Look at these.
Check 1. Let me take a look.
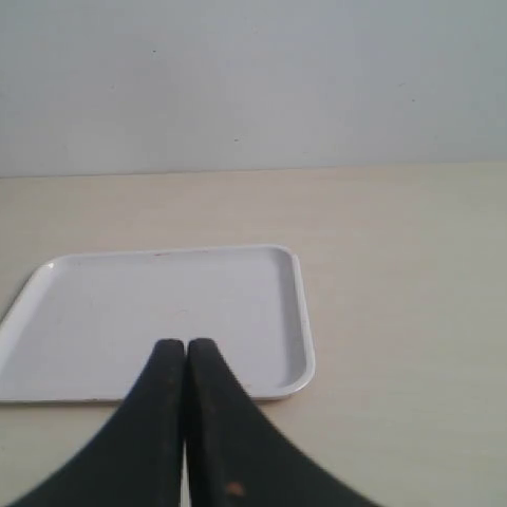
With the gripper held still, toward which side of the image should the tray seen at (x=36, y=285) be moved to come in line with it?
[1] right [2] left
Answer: [1] right
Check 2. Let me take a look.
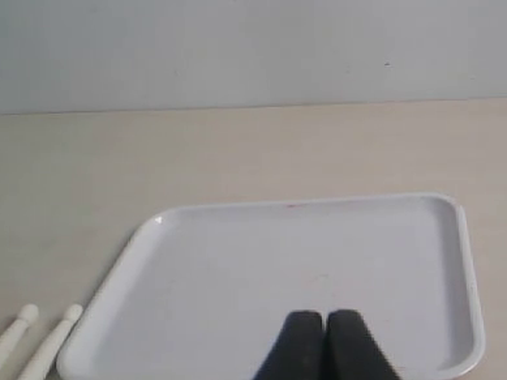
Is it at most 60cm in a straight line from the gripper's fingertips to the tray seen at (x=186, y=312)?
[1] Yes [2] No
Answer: [1] Yes
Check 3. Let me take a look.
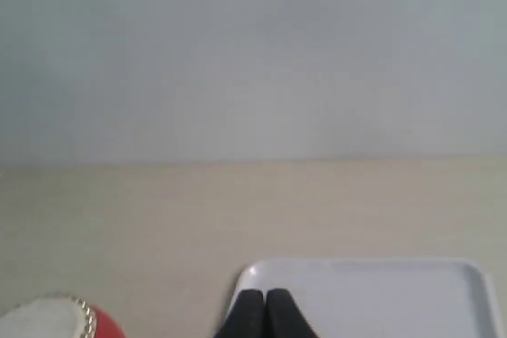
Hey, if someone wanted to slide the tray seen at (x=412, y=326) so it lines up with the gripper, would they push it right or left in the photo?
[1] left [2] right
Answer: [1] left
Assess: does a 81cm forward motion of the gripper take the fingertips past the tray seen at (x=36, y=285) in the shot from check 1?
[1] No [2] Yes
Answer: [2] Yes
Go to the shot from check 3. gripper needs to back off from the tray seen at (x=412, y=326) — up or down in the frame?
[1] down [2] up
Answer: [2] up
